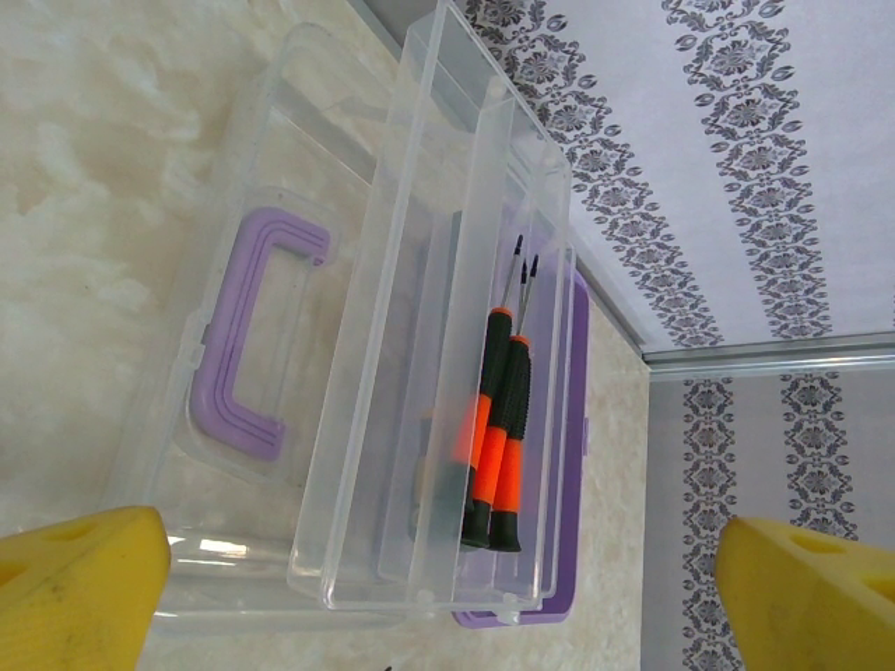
[request] From the camera's view, which way should the gripper move to get away from the purple handle: right or left?
[reply] Right
[request] Turning the image 90 degrees clockwise, in which half would the purple handle land, bottom or top?
[reply] Top
